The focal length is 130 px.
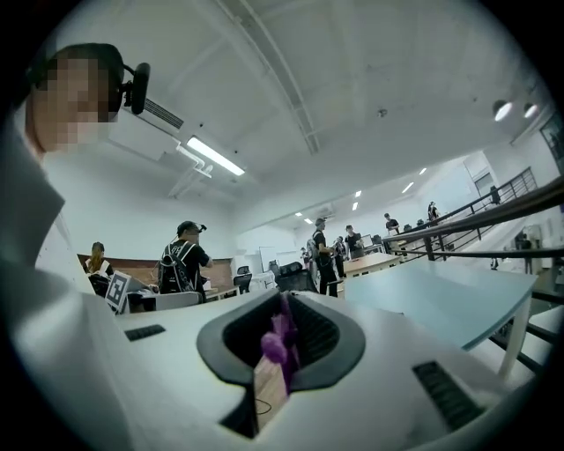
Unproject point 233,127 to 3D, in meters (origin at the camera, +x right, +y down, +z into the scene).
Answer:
(-0.912, -1.729, 2.038)

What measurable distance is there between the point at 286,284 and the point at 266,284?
3.088 m

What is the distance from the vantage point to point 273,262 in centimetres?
525.3

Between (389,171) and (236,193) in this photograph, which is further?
(236,193)

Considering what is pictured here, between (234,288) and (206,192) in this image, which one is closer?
(234,288)

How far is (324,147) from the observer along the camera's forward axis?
9.878ft

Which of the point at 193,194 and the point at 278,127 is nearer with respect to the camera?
the point at 278,127

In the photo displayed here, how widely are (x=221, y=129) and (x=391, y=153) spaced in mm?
3604

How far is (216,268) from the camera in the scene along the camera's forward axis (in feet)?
10.327

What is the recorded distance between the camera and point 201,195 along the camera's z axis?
3.182 m

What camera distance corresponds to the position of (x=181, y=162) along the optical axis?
2.317 metres

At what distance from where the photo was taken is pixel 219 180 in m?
3.114

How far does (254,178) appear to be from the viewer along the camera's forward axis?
3.320 meters

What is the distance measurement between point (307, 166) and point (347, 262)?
242.2 centimetres

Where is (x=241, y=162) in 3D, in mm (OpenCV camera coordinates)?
(-992, -1405, 2899)

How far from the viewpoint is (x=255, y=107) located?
1.799 metres

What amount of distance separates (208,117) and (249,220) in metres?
2.672

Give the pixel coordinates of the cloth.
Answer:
[280,339]
